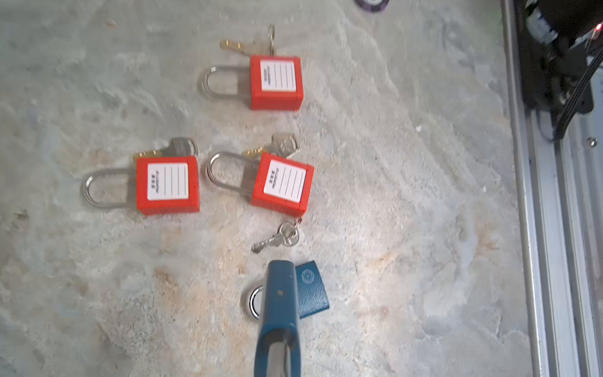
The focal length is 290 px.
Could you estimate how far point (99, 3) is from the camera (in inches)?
10.88

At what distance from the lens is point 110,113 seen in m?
0.24

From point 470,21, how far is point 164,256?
397 mm

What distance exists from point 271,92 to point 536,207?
277mm

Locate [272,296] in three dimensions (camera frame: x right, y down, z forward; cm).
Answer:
(-1.1, 3.7, 10.3)

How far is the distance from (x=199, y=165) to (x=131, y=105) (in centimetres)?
7.8

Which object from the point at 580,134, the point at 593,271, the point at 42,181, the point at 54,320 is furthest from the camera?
the point at 580,134

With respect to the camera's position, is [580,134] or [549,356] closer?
[549,356]

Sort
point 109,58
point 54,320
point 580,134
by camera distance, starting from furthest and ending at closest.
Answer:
point 580,134 → point 109,58 → point 54,320

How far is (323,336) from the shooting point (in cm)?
22.8

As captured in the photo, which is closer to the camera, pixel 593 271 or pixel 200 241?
pixel 200 241

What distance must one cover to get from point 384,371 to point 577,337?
0.19 m

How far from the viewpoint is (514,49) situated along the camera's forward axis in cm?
37.1

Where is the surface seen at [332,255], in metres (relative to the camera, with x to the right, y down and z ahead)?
(0.025, 0.055, 0.252)

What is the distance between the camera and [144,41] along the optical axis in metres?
0.28

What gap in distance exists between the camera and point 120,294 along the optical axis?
7.92 inches

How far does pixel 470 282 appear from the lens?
27.4cm

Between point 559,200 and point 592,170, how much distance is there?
0.165ft

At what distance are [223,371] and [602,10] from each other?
1.497ft

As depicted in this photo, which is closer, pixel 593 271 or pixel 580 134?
pixel 593 271

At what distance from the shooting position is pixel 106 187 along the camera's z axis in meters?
0.23

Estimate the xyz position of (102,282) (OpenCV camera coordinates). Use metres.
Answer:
(-0.152, 0.067, 0.201)

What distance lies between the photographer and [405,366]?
23.6 centimetres
